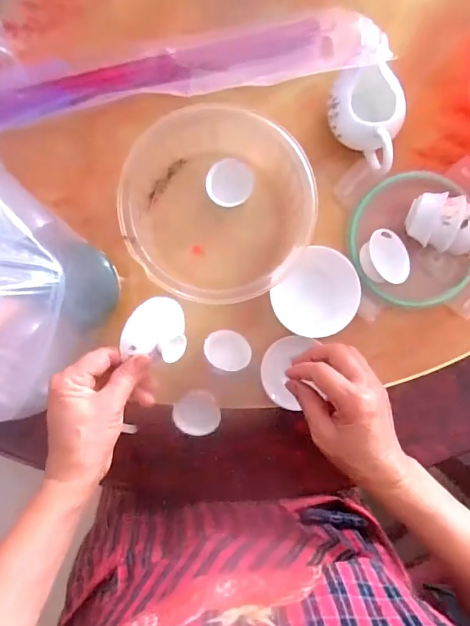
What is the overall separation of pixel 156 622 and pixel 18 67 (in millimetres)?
488

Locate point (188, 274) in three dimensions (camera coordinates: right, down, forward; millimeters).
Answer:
(-49, -40, 457)

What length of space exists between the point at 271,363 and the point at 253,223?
0.146m

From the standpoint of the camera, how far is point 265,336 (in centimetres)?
52.1

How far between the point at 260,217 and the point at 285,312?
108 millimetres

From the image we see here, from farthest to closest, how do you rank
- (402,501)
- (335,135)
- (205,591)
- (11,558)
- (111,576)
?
(335,135), (111,576), (402,501), (11,558), (205,591)

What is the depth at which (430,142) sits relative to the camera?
0.458 metres

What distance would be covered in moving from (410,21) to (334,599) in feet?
1.693

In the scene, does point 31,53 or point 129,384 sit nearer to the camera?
point 129,384

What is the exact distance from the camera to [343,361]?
377mm

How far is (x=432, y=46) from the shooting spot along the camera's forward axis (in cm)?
45.0

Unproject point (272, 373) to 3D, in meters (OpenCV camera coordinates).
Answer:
(0.038, 0.061, 0.442)

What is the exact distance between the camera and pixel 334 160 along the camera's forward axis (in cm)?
44.0

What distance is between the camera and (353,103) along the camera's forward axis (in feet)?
1.357

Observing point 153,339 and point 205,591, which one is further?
point 153,339

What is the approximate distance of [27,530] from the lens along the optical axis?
11.85 inches

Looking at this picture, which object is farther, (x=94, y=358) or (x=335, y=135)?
(x=335, y=135)

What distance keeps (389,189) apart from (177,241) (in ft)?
0.723

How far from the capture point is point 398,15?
0.450 metres

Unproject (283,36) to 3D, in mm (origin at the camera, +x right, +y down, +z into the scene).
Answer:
(44, -256, 405)

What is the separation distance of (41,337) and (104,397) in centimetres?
6.8

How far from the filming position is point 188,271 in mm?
457

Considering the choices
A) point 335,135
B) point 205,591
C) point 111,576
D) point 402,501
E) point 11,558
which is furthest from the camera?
point 335,135
